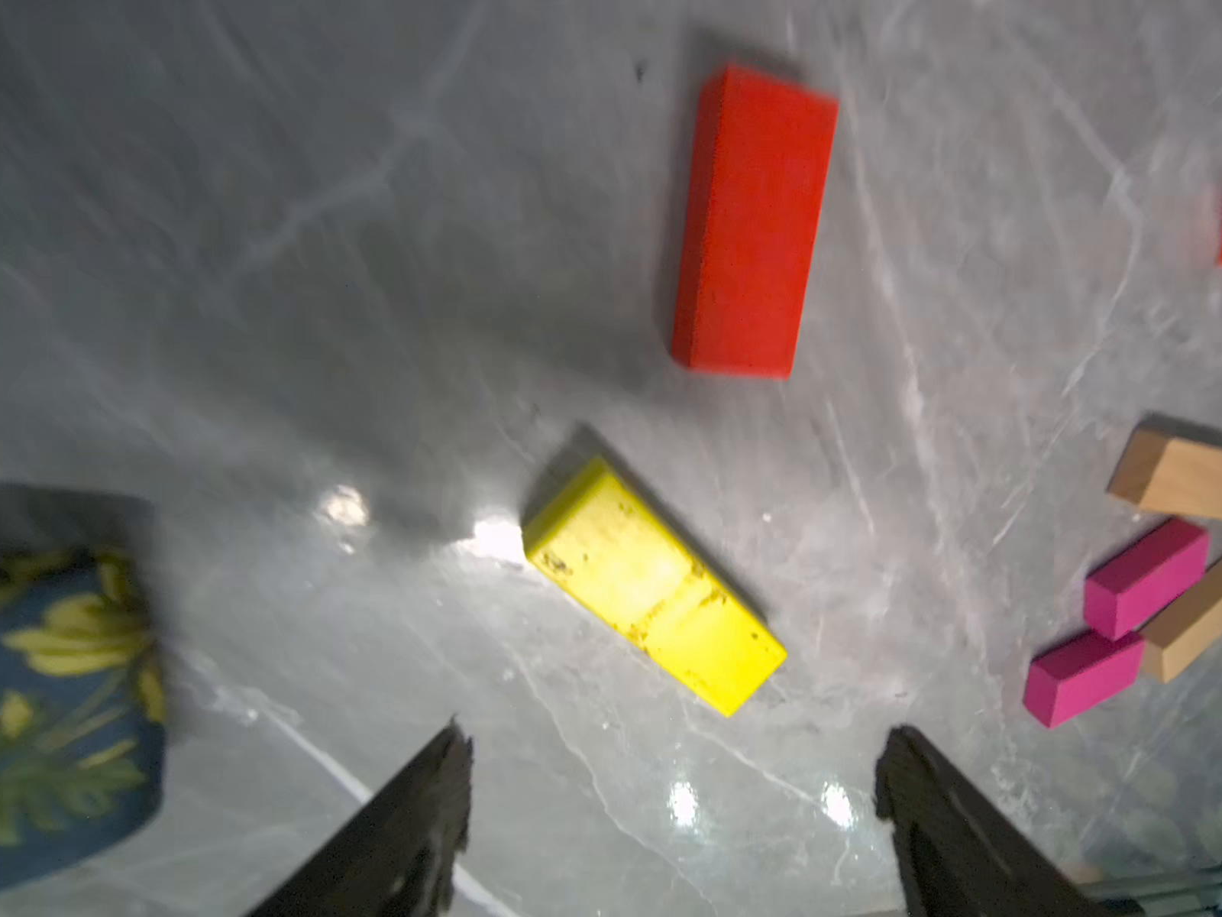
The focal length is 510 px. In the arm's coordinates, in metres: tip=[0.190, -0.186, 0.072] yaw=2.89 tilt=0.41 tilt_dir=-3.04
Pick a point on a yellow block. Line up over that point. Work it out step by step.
Yellow block: pixel (597, 542)
Where the gripper would land: (620, 605)
Offset right in the image ≈ -0.005 m
Offset up in the image ≈ 0.018 m
Image right, in the arm's axes = (cos(yaw), sin(yaw)) = (cos(2.89), sin(2.89)) = (-0.969, 0.249)
Image up, in the arm's axes = (-sin(yaw), cos(yaw)) = (-0.249, -0.969)
Move = offset right * image right + offset up * image up = -0.005 * (-0.969, 0.249) + 0.018 * (-0.249, -0.969) = (0.000, -0.019) m
Target = tip + move = (0.190, -0.186) + (0.000, -0.019) = (0.190, -0.205) m
Length of the move = sqrt(0.000^2 + (-0.019)^2) = 0.019 m
Already lined up (within 0.02 m)? 0.019 < 0.02, so yes
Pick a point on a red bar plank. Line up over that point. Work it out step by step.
Red bar plank: pixel (765, 125)
Where the gripper would land: (620, 605)
Offset right in the image ≈ 0.036 m
Offset up in the image ≈ 0.106 m
Image right, in the arm's axes = (cos(yaw), sin(yaw)) = (cos(2.89), sin(2.89)) = (-0.969, 0.249)
Image up, in the arm's axes = (-sin(yaw), cos(yaw)) = (-0.249, -0.969)
Move = offset right * image right + offset up * image up = 0.036 * (-0.969, 0.249) + 0.106 * (-0.249, -0.969) = (-0.061, -0.094) m
Target = tip + move = (0.190, -0.186) + (-0.061, -0.094) = (0.129, -0.280) m
Length of the move = sqrt((-0.061)^2 + (-0.094)^2) = 0.112 m
Already lined up (within 0.02 m)? 0.112 >= 0.02, so no
